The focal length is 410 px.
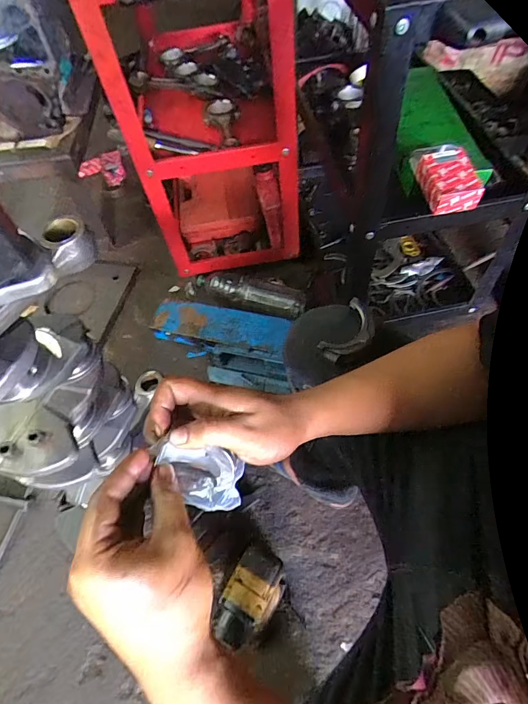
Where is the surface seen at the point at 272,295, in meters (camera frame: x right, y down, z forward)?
(0.022, -0.147, 1.060)

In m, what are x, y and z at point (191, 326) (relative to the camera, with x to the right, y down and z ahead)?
(-0.190, -0.068, 1.059)

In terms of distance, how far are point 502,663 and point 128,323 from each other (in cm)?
103.7

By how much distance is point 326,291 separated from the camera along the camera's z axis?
3.526 ft

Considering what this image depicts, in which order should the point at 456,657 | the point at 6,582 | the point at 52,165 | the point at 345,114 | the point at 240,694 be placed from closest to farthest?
the point at 240,694 → the point at 456,657 → the point at 6,582 → the point at 345,114 → the point at 52,165

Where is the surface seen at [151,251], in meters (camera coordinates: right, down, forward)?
(-0.357, -0.319, 1.289)

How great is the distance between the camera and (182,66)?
110.2 centimetres

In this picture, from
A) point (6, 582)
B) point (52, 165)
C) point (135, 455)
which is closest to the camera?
point (135, 455)

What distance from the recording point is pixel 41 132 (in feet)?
3.513

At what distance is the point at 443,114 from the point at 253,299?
582 mm

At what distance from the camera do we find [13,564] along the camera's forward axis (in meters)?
0.815

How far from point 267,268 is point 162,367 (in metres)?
0.408

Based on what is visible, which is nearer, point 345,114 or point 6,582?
point 6,582

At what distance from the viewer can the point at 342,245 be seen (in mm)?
1156

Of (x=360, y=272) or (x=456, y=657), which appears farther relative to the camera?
(x=360, y=272)

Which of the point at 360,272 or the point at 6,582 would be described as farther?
the point at 360,272

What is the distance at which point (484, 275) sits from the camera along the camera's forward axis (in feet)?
3.272

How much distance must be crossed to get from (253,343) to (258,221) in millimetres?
391

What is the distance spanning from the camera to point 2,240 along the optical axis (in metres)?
0.273

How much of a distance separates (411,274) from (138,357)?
0.758 m

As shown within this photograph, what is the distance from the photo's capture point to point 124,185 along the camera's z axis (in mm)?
1359

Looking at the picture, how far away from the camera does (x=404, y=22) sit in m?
0.471

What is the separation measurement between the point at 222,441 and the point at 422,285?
2.944 ft
